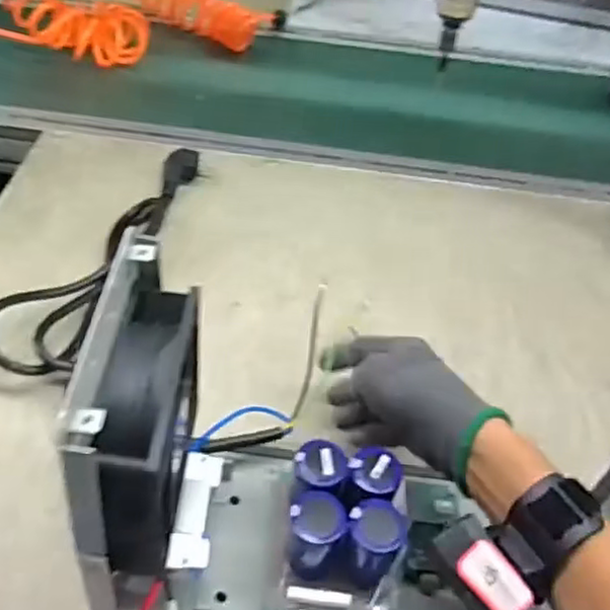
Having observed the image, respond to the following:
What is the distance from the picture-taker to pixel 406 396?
0.458m

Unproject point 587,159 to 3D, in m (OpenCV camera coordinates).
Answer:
(0.424, -0.222, 1.049)

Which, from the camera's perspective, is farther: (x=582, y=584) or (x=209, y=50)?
(x=209, y=50)

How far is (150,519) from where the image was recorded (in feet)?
1.095

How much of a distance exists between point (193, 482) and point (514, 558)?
0.198m

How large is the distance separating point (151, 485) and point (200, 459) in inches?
5.67

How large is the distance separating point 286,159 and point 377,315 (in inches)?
10.80

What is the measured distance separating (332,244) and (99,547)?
42.9 cm

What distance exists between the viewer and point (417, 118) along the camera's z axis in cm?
105.3

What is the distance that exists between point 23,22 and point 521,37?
0.846 metres

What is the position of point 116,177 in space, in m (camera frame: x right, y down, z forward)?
(-0.224, -0.151, 0.782)

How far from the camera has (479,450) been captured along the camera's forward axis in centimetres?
41.8

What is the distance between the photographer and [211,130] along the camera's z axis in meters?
0.884

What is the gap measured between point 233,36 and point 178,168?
0.365m

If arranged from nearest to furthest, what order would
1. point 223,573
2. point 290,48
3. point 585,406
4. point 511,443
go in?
point 511,443
point 223,573
point 585,406
point 290,48

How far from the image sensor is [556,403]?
0.631m

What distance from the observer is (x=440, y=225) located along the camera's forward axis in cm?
75.8

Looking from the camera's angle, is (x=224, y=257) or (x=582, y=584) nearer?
(x=582, y=584)

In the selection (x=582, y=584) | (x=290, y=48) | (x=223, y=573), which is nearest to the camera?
(x=582, y=584)

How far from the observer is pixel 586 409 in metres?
0.623

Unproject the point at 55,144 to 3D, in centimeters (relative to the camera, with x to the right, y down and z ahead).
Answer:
(-30.4, -19.6, 79.6)

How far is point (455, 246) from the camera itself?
29.04 inches

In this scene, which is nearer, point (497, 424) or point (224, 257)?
point (497, 424)
